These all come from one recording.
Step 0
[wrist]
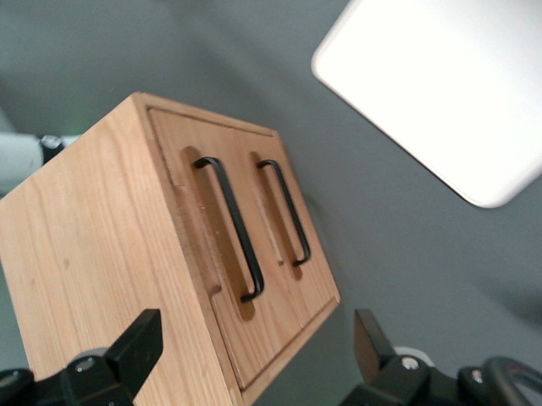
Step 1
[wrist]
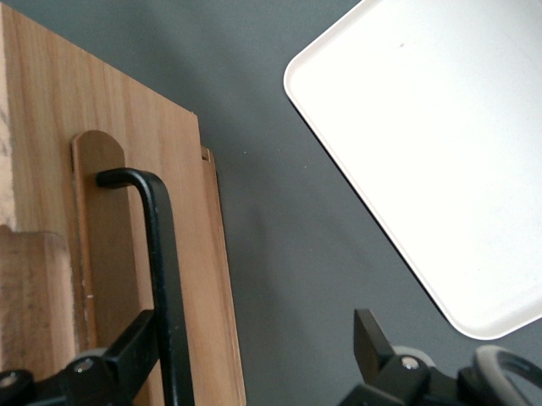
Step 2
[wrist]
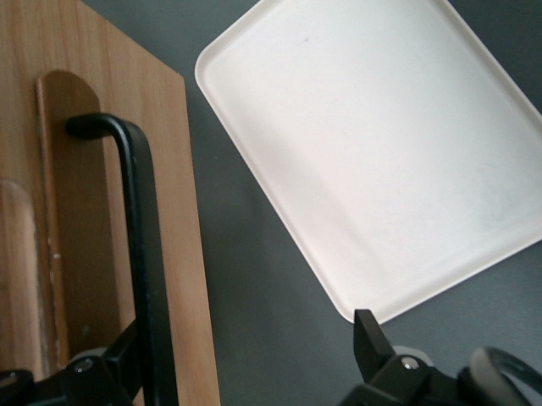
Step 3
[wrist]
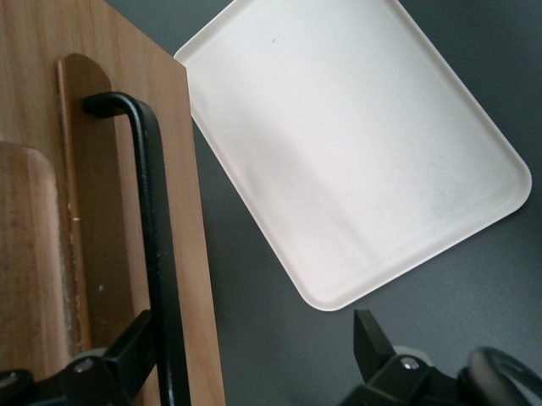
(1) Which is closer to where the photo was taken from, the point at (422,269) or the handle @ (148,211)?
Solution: The handle @ (148,211) is closer.
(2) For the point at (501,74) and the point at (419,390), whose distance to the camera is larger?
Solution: That would be the point at (501,74).
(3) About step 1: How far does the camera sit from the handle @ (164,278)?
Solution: Roughly 13.7 cm.
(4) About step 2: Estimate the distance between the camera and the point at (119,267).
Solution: Somewhere near 16.4 cm.
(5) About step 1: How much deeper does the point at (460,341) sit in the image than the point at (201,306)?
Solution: Depth difference is 11.8 cm.
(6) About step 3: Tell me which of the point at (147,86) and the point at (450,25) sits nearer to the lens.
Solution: Closer: the point at (147,86)
